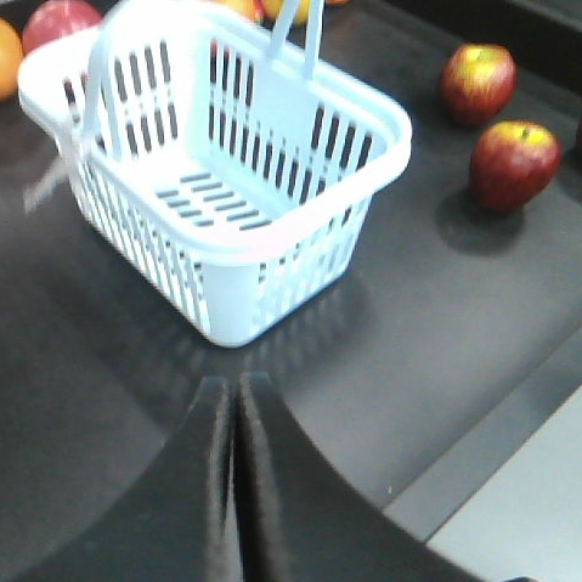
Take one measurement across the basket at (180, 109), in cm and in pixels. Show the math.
Real span ≈ 27.8 cm
Edges: (75, 34), (358, 236)
Apparent span = √((358 - 75)² + (236 - 34)²) = 348 px
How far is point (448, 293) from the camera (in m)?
0.512
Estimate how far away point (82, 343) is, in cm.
47.4
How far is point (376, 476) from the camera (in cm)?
40.7
